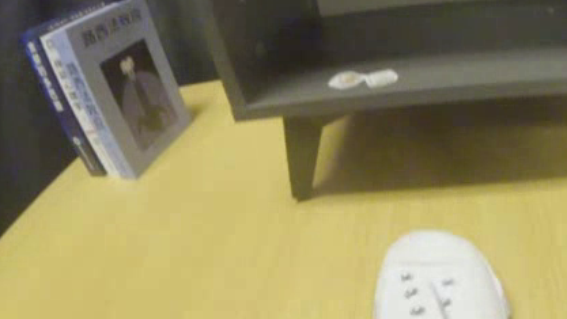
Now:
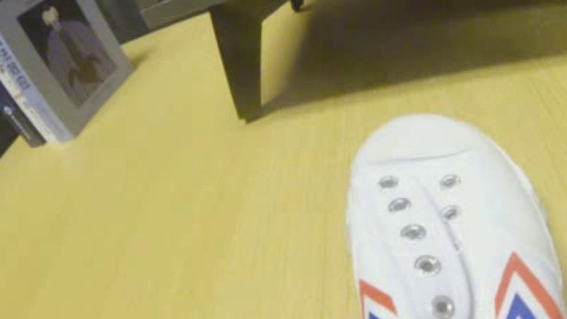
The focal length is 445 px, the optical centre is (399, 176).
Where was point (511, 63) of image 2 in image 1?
[513, 181]
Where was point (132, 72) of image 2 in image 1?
[190, 123]
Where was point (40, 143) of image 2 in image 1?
[101, 174]
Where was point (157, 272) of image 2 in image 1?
[217, 312]
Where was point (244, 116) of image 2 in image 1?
[296, 196]
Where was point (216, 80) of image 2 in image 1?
[276, 163]
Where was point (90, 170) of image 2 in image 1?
[149, 211]
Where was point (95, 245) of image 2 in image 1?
[161, 281]
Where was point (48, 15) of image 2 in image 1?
[125, 64]
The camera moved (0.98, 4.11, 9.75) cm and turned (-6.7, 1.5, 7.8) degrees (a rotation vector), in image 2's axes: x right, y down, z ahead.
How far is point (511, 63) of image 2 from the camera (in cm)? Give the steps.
In image 1: (513, 181)
Lens distortion: too large to triangulate
Depth by eye ~ 32.0 cm
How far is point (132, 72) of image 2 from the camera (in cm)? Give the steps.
In image 1: (190, 123)
Lens distortion: too large to triangulate
Depth by eye ~ 50.9 cm
